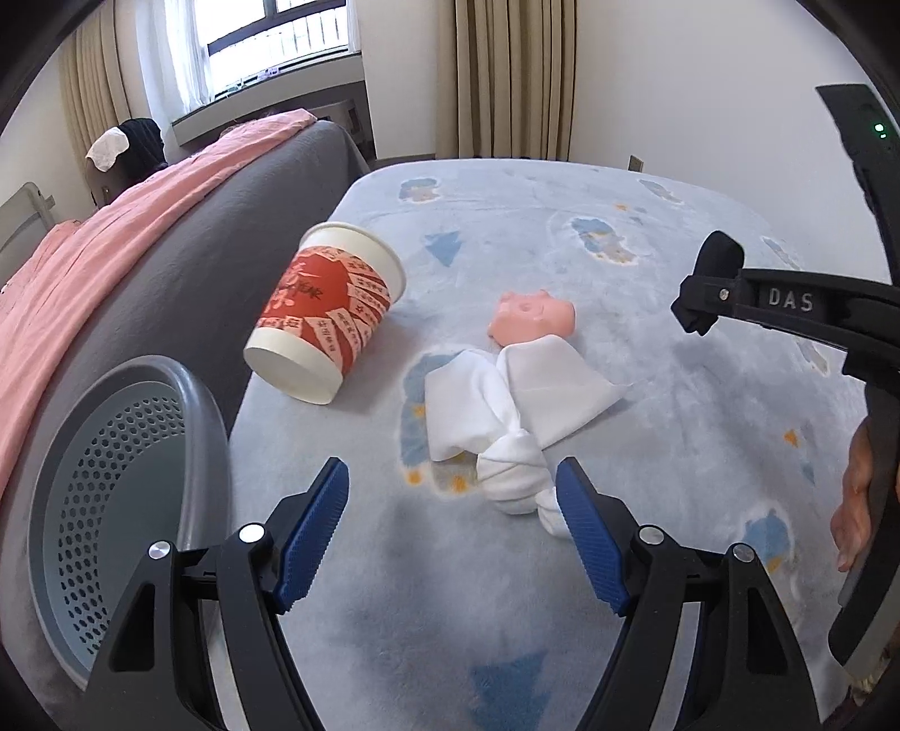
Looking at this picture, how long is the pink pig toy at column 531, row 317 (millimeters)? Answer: 46 millimeters
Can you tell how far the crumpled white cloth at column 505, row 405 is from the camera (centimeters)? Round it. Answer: 14 centimeters
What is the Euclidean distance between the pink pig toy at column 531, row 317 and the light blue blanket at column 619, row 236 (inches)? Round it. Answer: 8 inches
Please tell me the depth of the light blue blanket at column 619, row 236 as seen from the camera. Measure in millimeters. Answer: 284 millimeters
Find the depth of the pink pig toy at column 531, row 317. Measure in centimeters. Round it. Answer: 18 centimeters
